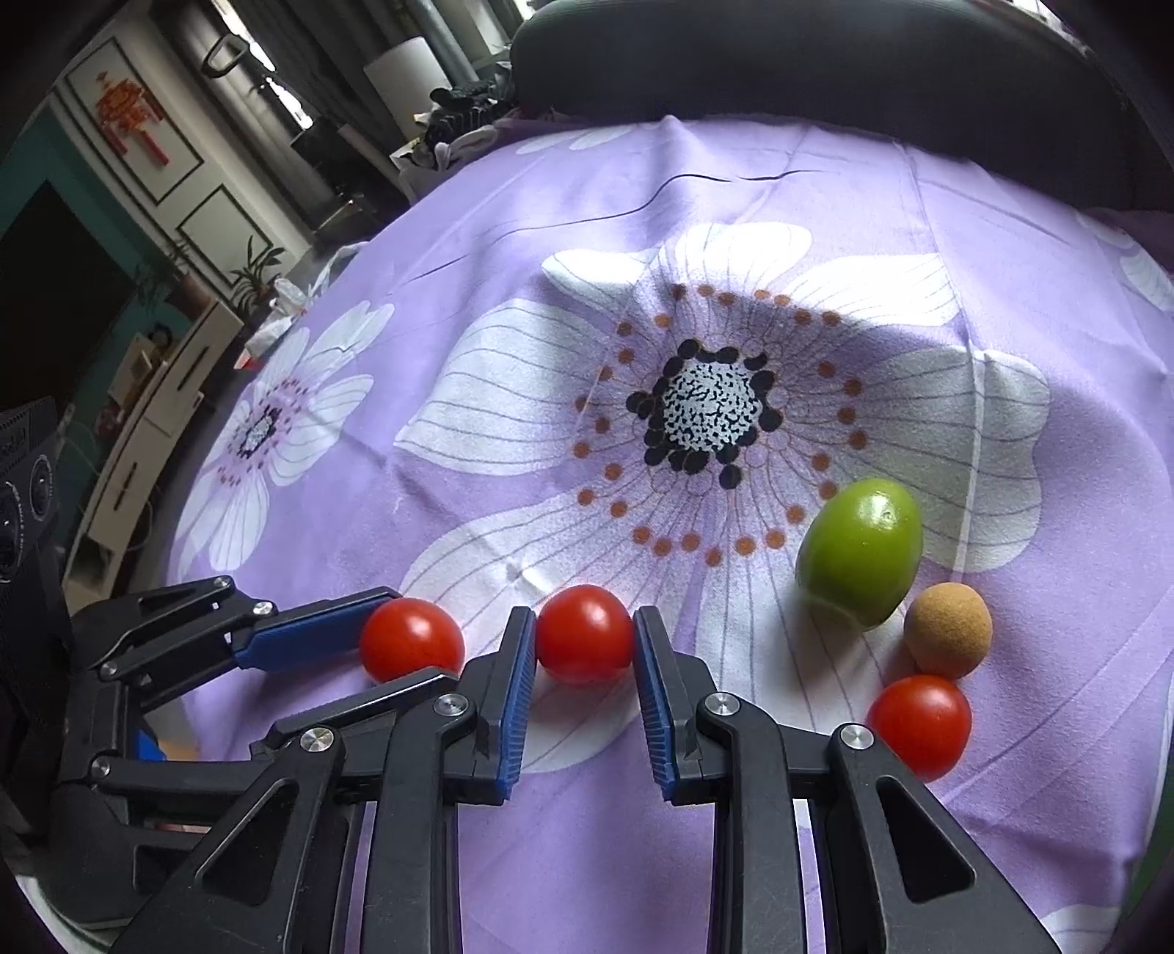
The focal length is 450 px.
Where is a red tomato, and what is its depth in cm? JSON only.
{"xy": [585, 641], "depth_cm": 10.7}
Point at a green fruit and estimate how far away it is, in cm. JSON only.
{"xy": [862, 544], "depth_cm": 9.1}
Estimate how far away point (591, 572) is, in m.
0.139
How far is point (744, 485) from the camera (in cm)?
13.0
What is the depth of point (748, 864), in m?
0.042
